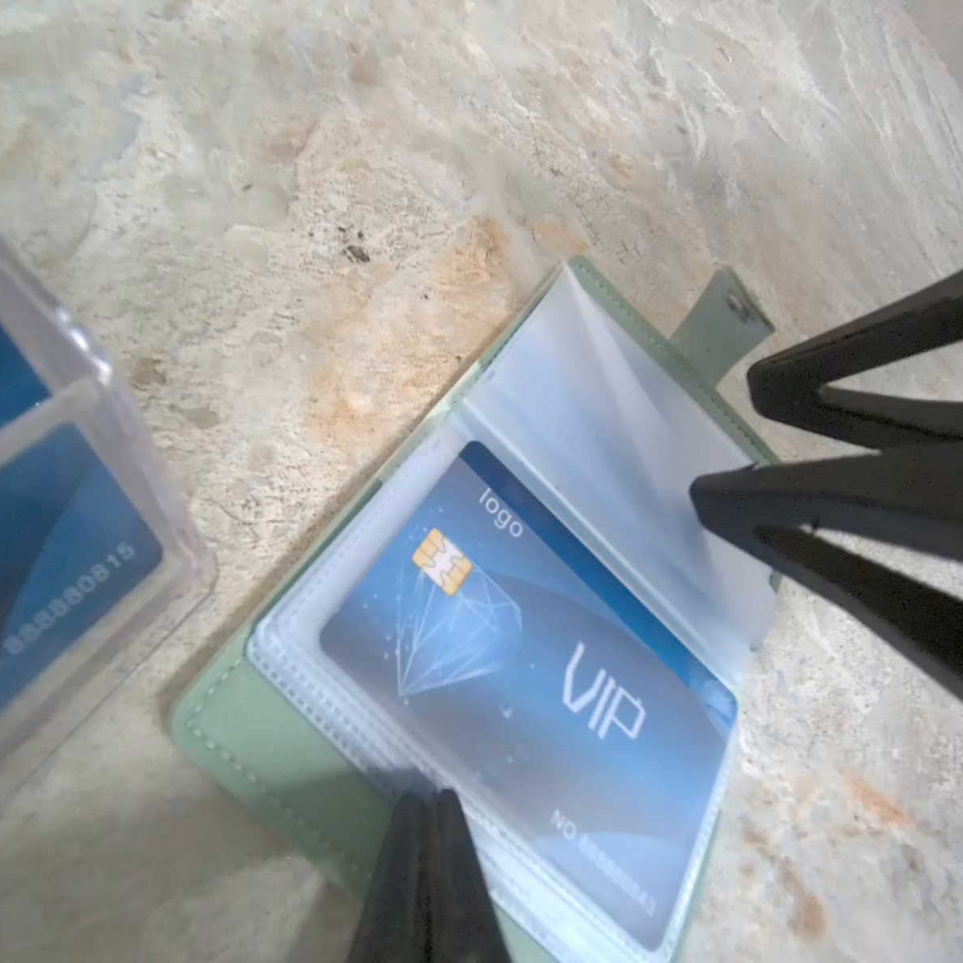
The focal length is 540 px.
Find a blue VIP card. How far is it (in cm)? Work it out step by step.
Pixel: (492, 633)
Endpoints: (394, 539), (700, 837)
Size in pixels = sqrt((700 - 394)**2 + (837 - 539)**2) = 427 px
Physical size ~ 8.9 cm
Distance = focal length * physical size / size in pixels = 540 * 8.9 / 427 = 11.3 cm
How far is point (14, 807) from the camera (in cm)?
7.9
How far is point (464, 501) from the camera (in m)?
0.115
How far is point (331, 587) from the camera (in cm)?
9.9
